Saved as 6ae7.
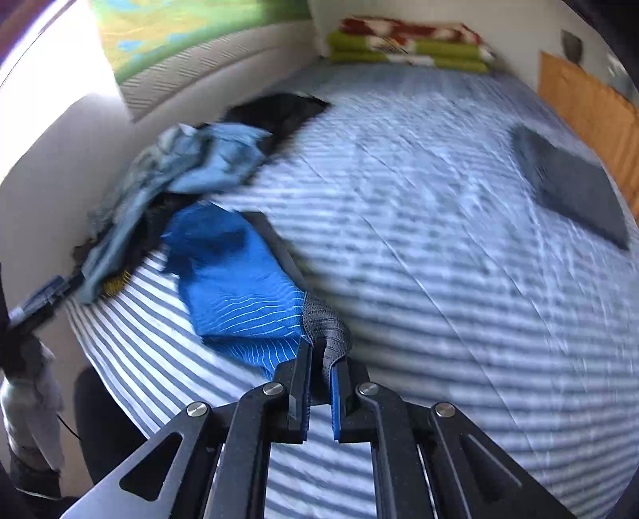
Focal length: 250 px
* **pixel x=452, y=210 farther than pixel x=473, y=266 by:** 0.045 m
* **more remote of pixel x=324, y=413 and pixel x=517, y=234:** pixel x=517, y=234
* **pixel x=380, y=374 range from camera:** 0.207 m
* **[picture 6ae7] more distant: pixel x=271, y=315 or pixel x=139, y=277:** pixel x=139, y=277
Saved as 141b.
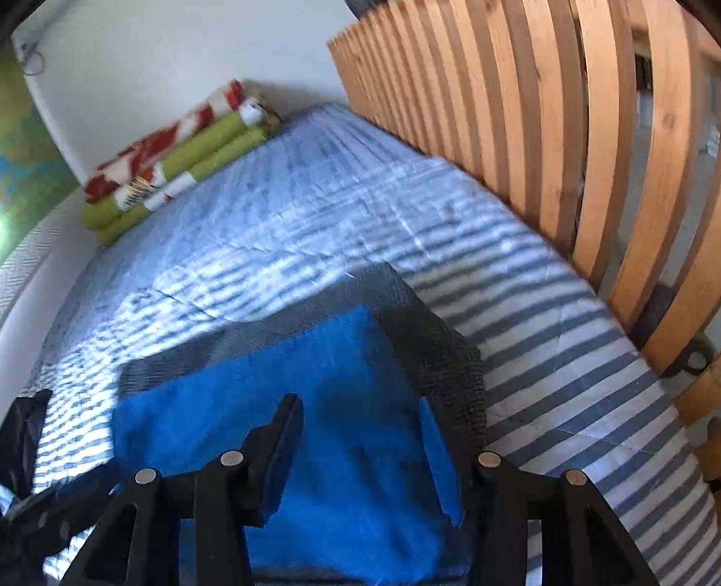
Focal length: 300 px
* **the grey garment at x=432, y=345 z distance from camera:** 0.183 m
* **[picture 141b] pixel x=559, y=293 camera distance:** 0.214 m
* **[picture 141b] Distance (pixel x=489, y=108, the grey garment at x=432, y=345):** 0.266 m
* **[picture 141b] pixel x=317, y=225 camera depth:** 0.393 m
